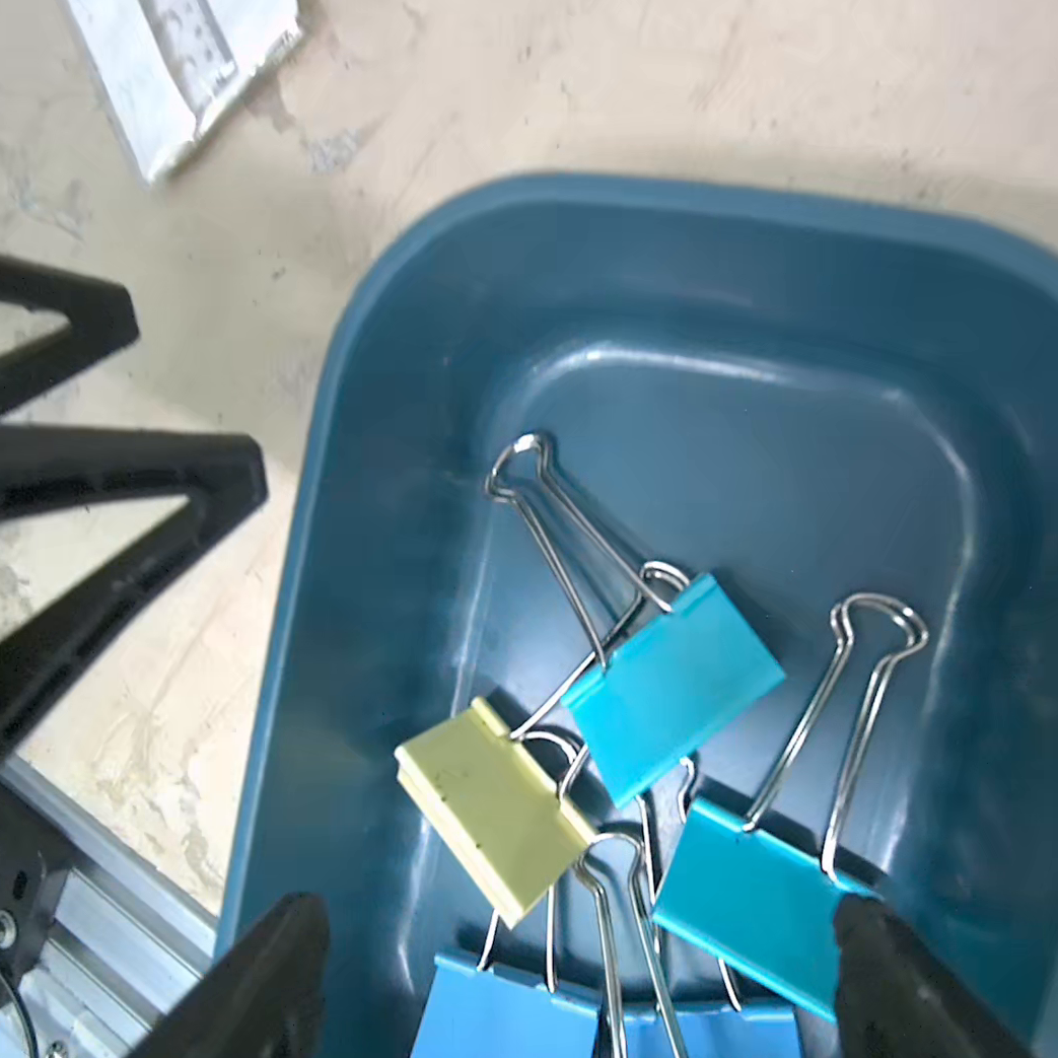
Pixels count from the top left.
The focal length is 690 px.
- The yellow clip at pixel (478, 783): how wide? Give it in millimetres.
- 34 mm
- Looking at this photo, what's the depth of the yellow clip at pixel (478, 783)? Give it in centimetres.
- 18.7 cm
